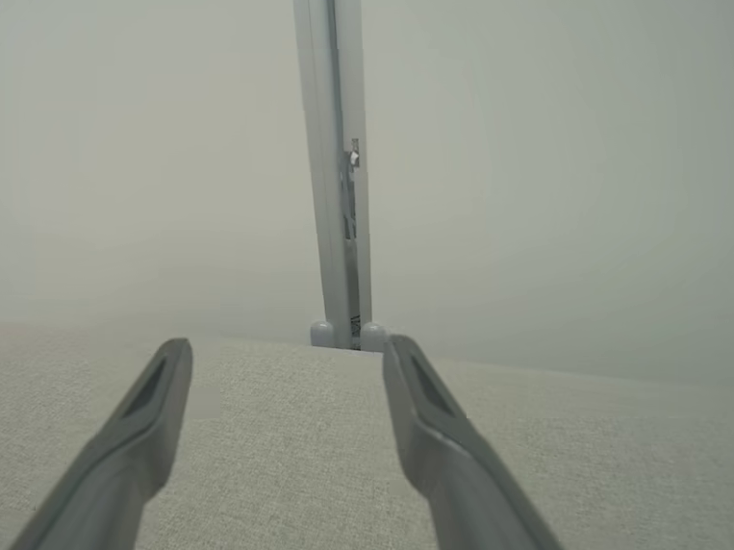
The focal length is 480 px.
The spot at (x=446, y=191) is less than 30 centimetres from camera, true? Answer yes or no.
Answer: no
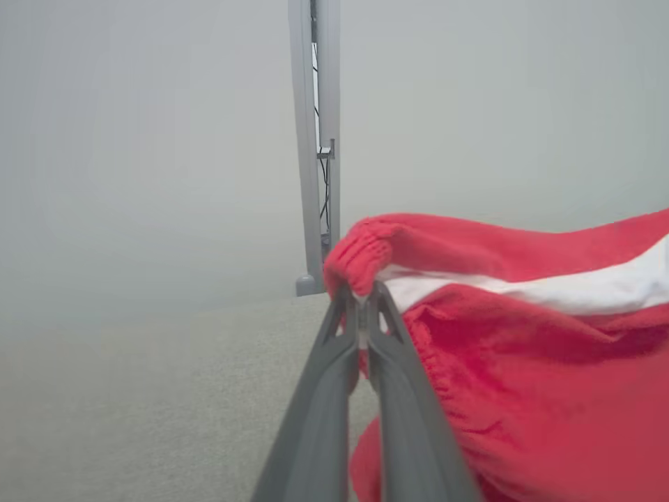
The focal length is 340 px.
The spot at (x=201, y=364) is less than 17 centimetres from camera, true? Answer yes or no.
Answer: no
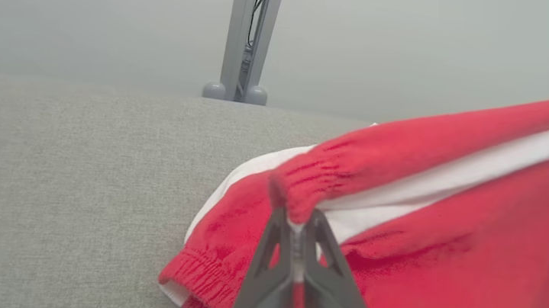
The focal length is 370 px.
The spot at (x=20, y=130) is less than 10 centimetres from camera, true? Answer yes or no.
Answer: no
